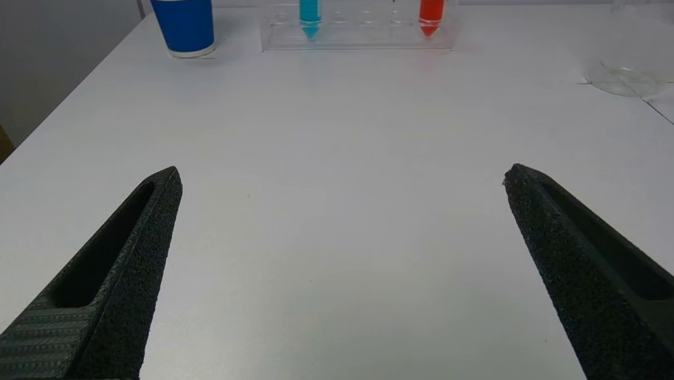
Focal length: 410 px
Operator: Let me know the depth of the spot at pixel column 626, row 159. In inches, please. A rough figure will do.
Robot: 14
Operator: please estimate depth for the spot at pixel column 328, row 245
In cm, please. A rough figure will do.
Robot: 28
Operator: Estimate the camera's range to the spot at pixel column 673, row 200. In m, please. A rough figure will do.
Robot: 0.31
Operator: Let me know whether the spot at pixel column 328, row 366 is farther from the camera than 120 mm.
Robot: yep
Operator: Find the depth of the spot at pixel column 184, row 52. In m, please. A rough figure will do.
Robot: 0.49
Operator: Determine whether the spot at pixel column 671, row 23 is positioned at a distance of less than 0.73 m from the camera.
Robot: yep
